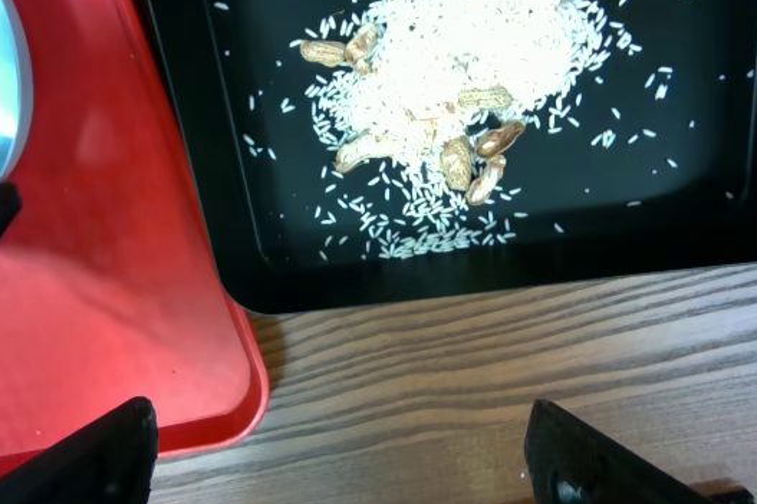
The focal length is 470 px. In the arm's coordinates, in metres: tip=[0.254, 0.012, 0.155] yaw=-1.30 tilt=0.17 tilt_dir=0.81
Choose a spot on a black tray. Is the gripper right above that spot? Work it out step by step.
Black tray: pixel (713, 35)
Going straight down, the gripper lands at: (368, 231)
Gap right in the image ≈ 0.151 m
Gap up in the image ≈ 0.096 m
Image right, in the arm's axes = (cos(yaw), sin(yaw)) = (cos(-1.30), sin(-1.30)) = (0.267, -0.964)
Image up, in the arm's axes = (-sin(yaw), cos(yaw)) = (0.964, 0.267)
Move = gap right × image right + gap up × image up = 0.151 × (0.267, -0.964) + 0.096 × (0.964, 0.267) = (0.133, -0.120) m
Target = tip + move = (0.254, 0.012) + (0.133, -0.120) = (0.387, -0.108) m
Length of the move = √(0.133² + (-0.120)²) = 0.179 m
Lined up (within 0.02 m)? 0.179 ≥ 0.02, so no
